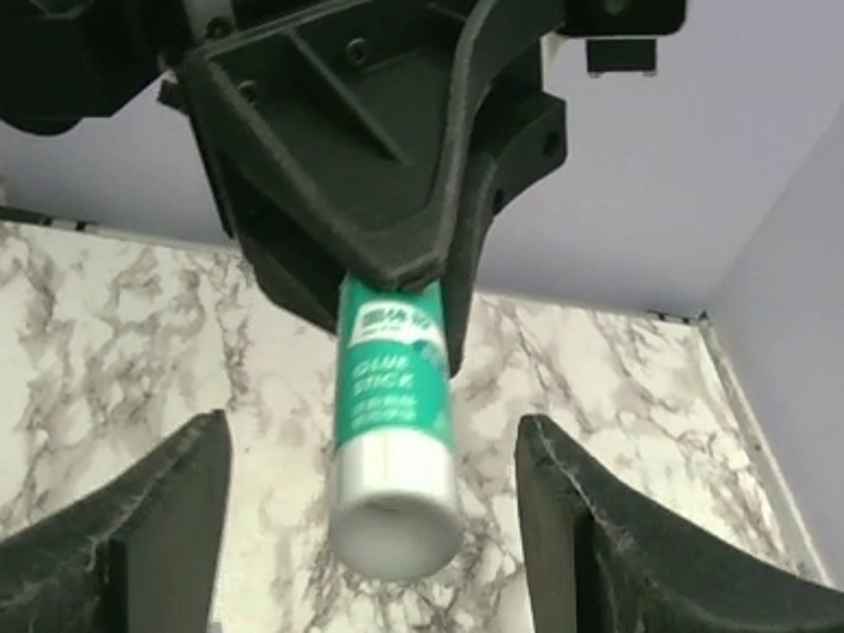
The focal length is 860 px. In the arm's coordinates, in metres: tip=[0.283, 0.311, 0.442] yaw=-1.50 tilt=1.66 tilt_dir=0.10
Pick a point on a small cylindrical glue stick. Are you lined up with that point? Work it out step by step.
Small cylindrical glue stick: pixel (392, 481)
Where the gripper would land if lowered straight down: (377, 435)
Error right in the image ≈ -0.003 m
Error up in the image ≈ -0.025 m
Image right, in the arm's axes = (cos(yaw), sin(yaw)) = (cos(-1.50), sin(-1.50)) = (0.071, -0.997)
Image up, in the arm's axes = (-sin(yaw), cos(yaw)) = (0.997, 0.071)
Move = error right × image right + error up × image up = -0.003 × (0.071, -0.997) + (-0.025) × (0.997, 0.071) = (-0.025, 0.001) m
Target = tip + move = (0.283, 0.311) + (-0.025, 0.001) = (0.258, 0.312) m
Length of the move = √((-0.025)² + 0.001²) = 0.025 m
Lined up (within 0.02 m)? 0.025 ≥ 0.02, so no
